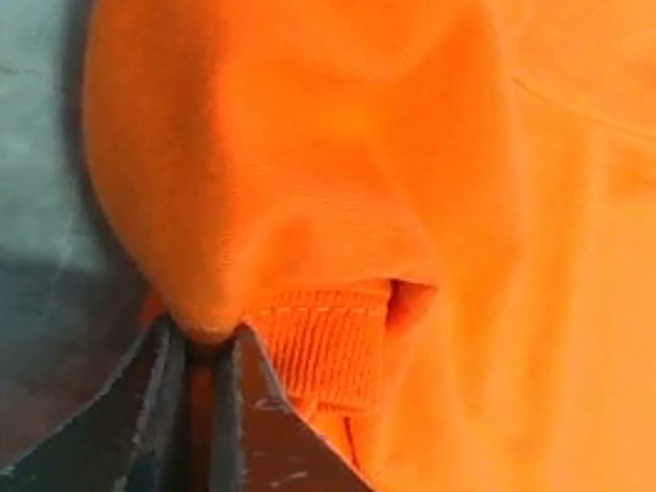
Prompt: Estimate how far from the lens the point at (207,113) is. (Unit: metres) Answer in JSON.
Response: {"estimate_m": 0.139}

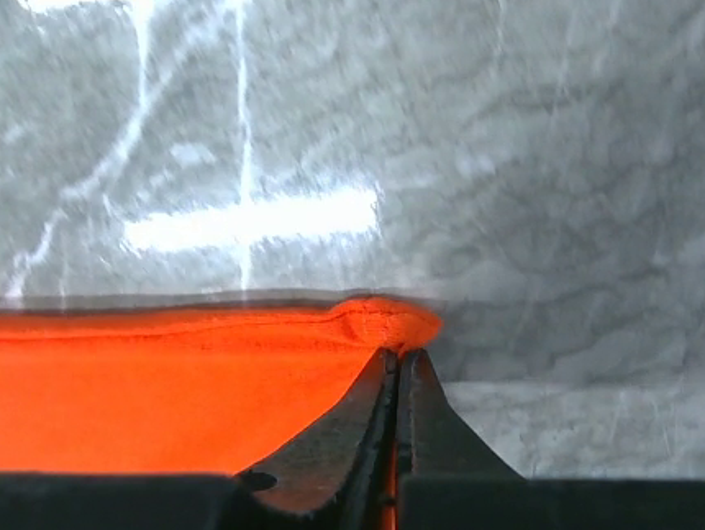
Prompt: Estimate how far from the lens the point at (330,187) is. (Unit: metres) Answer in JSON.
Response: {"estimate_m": 0.134}

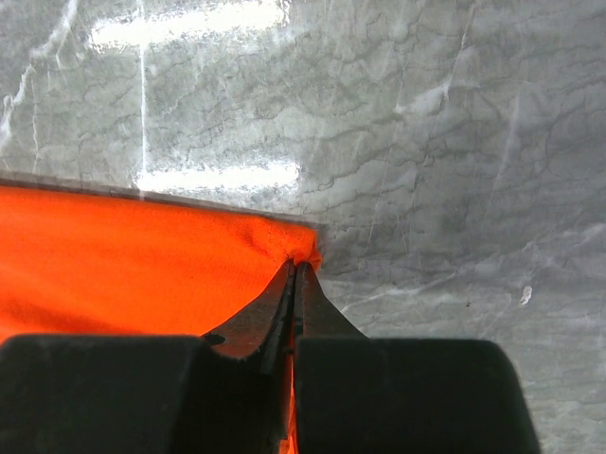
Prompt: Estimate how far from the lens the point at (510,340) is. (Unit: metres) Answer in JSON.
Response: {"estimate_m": 0.152}

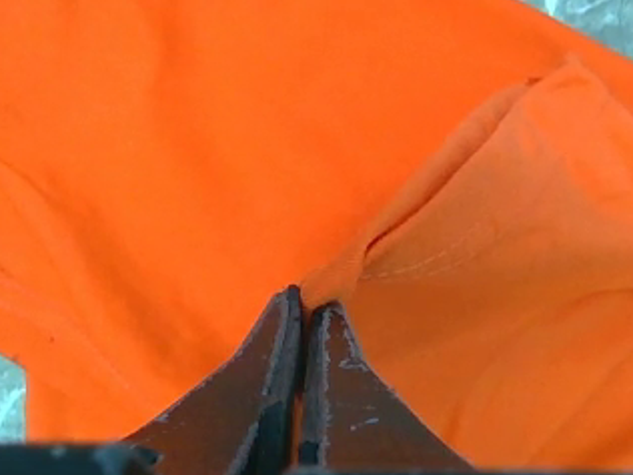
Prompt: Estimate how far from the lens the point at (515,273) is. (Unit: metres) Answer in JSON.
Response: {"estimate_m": 0.273}

